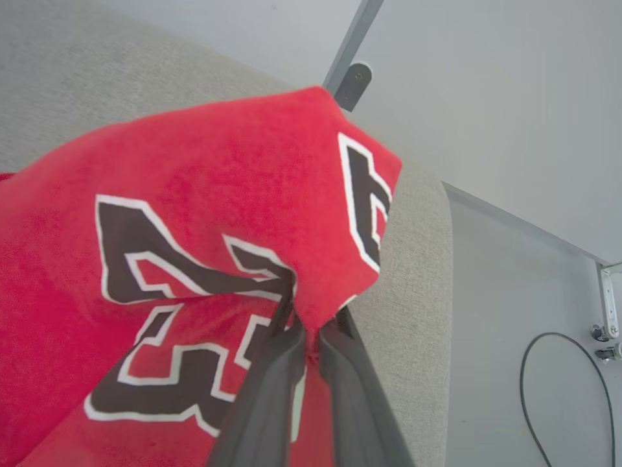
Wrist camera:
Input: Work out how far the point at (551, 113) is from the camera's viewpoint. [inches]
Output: 22.6 in.
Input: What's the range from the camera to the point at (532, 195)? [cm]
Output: 76.0 cm.
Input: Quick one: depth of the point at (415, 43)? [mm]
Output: 514 mm.
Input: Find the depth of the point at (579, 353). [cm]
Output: 82.1 cm.
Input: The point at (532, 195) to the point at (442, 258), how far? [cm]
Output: 59.9 cm.
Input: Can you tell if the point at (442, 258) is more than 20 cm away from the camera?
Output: Yes.
